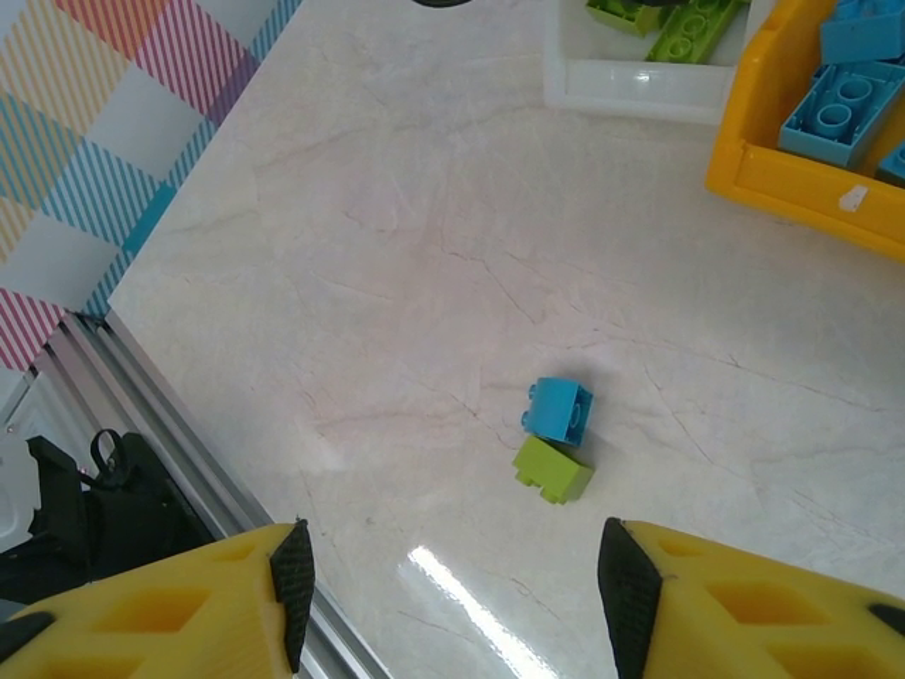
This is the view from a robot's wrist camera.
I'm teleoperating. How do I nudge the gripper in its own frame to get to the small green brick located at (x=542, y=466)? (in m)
0.05 m to the right / 0.11 m down / 0.16 m forward
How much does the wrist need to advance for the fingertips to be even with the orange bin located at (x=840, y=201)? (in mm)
180 mm
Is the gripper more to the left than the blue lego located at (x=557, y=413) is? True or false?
true
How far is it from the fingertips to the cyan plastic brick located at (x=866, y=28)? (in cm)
29 cm
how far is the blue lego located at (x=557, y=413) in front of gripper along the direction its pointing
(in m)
0.17 m
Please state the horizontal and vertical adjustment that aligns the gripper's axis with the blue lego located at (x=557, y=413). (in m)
0.06 m to the right / 0.09 m down
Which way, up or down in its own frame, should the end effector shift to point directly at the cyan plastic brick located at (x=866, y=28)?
up
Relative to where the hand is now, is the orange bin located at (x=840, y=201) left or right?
right
